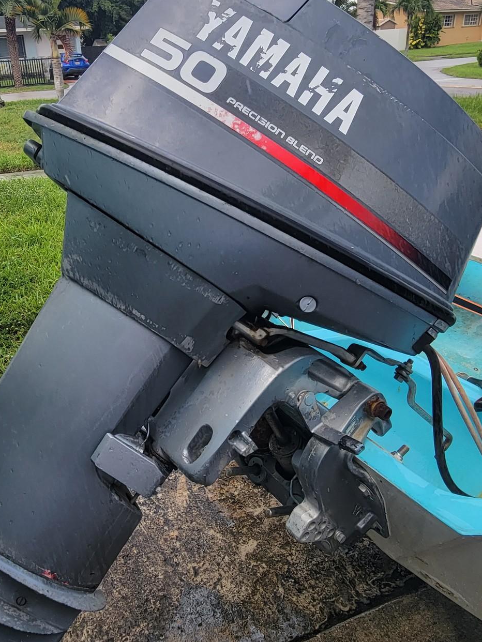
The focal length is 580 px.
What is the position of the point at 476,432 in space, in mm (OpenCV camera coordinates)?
(499, 237, 1311)

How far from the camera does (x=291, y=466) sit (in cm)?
121

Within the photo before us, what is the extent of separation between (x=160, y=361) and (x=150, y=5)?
0.66 m

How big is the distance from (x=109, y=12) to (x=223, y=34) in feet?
116

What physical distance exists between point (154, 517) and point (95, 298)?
42.2 inches

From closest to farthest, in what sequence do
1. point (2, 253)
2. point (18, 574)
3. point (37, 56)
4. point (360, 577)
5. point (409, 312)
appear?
point (18, 574) < point (409, 312) < point (360, 577) < point (2, 253) < point (37, 56)

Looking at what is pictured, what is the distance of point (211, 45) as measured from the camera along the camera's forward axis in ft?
3.24

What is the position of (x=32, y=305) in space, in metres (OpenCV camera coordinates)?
(-1.10, -0.08, 2.98)

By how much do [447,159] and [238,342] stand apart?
1.64 ft

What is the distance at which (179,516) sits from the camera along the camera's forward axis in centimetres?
184

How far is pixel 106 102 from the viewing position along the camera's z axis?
0.98 m

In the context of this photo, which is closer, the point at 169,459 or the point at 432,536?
the point at 169,459

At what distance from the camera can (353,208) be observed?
999 millimetres

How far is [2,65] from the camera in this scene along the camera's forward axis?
84.8 ft

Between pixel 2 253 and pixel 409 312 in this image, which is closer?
pixel 409 312

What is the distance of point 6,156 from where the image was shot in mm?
6807

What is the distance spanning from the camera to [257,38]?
3.25ft

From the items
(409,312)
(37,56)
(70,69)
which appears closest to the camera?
(409,312)

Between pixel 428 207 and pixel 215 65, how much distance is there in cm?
45

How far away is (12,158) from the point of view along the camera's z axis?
6.73 meters

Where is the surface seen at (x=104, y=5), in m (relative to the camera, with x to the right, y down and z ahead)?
(-7.51, -17.34, 31.02)

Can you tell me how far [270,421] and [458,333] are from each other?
136 centimetres

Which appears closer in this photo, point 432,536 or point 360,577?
point 432,536
